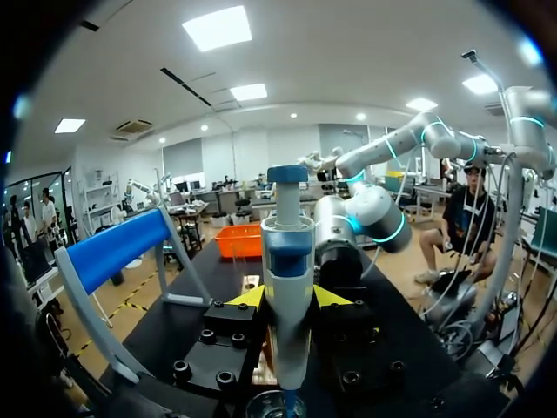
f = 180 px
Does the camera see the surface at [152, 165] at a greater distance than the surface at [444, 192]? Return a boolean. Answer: True
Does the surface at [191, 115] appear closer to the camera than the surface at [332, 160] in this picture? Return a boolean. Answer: False
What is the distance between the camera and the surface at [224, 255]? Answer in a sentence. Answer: It's about 0.71 metres away.
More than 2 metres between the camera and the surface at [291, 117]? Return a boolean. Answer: True
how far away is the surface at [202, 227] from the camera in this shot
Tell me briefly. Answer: 4.00 metres or so.
